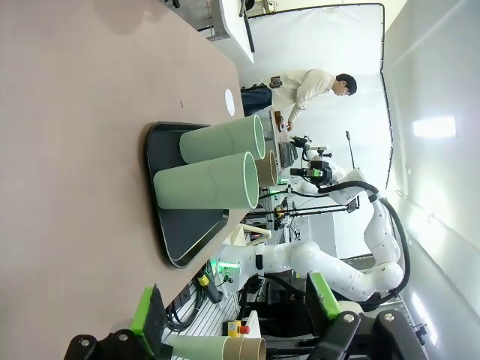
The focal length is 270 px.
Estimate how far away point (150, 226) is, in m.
0.408
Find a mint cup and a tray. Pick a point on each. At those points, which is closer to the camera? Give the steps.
Mint cup: pixel (222, 183), depth ≈ 36.8 cm
Tray: pixel (185, 232), depth ≈ 52.7 cm
Comparison: 36.8 < 52.7
Closer to the camera: mint cup
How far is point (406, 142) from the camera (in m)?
3.577
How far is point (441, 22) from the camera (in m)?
2.092
